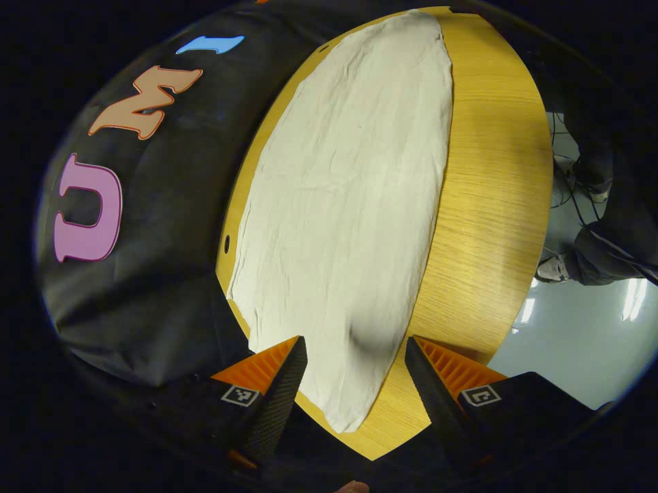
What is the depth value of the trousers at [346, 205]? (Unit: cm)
Roughly 19.0 centimeters
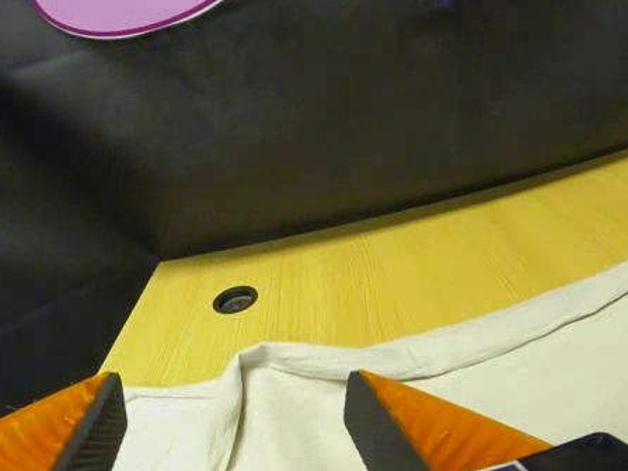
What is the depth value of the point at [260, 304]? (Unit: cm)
Roughly 46.1 centimeters
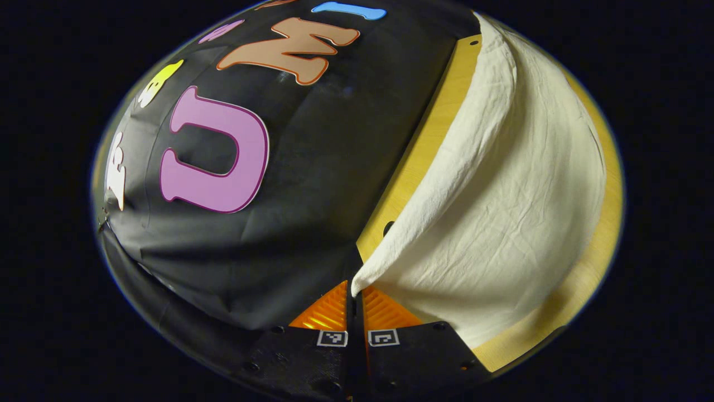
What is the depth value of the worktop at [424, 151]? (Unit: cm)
Roughly 42.1 centimeters
